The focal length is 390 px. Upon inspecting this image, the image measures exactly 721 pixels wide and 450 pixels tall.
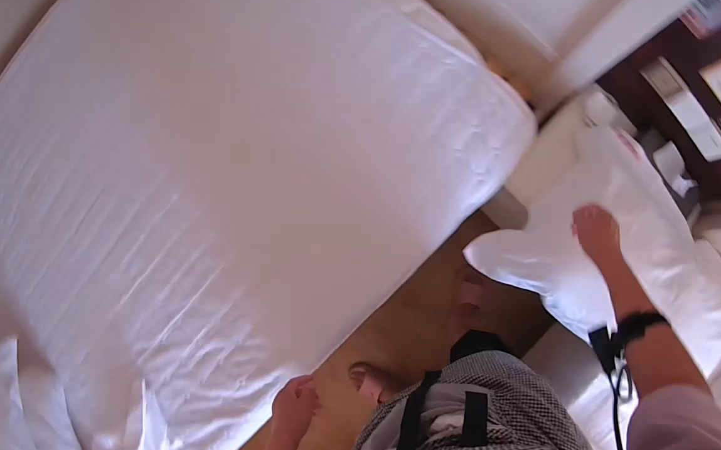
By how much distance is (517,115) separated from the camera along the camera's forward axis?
29.42 inches

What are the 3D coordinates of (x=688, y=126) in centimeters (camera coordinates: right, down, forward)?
(69.5, -23.1, 58.4)

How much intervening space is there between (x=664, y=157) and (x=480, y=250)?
0.508m

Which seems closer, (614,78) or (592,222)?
(592,222)

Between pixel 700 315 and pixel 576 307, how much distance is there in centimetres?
31.4

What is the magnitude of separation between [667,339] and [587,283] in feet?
1.084

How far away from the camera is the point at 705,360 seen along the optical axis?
55.8 centimetres

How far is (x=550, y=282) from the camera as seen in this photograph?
702 millimetres

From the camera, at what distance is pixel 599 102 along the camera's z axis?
0.758 m

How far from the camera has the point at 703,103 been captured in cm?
50.6

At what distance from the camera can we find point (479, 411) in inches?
17.31

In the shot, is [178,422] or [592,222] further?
[178,422]

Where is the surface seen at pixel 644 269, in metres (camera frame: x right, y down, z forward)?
(0.540, 0.083, 0.588)

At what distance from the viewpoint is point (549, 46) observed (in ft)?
2.528

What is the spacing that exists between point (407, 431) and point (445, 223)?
0.432 meters

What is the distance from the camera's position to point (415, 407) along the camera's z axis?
0.505 metres

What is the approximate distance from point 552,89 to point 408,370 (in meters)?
0.975

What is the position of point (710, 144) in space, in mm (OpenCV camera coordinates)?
(739, -190, 558)

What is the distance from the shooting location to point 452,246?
127.4cm

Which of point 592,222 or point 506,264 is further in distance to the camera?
point 506,264

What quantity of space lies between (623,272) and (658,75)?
47.4 cm
